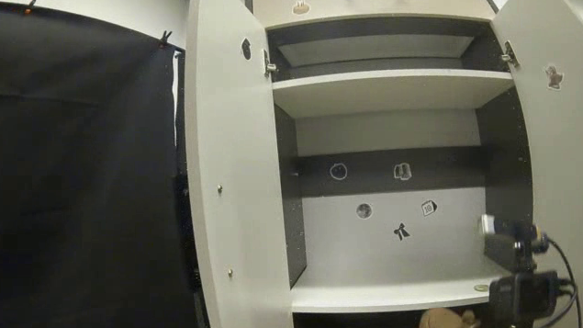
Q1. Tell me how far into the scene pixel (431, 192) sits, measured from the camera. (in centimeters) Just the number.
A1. 61.6

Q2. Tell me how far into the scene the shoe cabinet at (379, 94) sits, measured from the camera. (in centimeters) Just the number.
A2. 54.3

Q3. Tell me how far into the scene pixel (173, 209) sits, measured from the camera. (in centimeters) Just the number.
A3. 97.9

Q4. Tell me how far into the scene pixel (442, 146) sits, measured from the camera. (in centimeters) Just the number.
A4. 62.3

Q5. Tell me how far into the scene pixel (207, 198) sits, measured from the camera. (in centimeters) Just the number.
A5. 25.5

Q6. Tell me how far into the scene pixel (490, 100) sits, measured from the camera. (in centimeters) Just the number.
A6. 52.3

